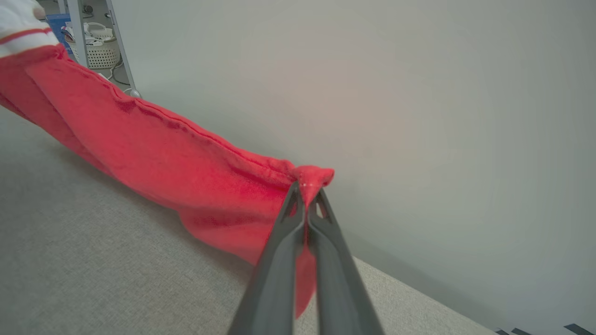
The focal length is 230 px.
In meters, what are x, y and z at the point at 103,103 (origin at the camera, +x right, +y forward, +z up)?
(-0.195, 0.225, 0.063)

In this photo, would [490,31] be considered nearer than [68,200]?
Yes

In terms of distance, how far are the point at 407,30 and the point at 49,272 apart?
0.463 meters

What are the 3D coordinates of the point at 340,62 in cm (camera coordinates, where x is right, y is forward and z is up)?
(6.5, 33.6, 15.2)

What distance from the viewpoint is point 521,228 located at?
323 mm

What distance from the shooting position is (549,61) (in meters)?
0.221

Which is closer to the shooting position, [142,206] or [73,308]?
[73,308]

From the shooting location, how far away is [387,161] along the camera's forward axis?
0.381 m

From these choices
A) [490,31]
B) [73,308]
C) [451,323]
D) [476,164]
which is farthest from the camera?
[476,164]

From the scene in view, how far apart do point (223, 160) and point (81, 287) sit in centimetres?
19.1

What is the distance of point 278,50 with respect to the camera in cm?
37.8

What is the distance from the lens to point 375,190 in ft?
1.387

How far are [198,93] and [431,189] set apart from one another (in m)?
0.538

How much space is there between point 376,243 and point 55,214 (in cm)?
50.1

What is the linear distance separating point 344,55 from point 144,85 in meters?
0.640

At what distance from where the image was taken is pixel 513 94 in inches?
9.90

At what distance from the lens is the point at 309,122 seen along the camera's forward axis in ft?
1.383

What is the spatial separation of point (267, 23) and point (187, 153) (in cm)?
28.2

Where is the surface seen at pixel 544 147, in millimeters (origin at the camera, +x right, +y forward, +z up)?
(297, 261, 22)

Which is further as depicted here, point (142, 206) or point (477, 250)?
point (477, 250)

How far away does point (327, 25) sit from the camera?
0.319 metres

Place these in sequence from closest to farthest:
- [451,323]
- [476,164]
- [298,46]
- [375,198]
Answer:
1. [451,323]
2. [476,164]
3. [298,46]
4. [375,198]

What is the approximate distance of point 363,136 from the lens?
37.9 centimetres
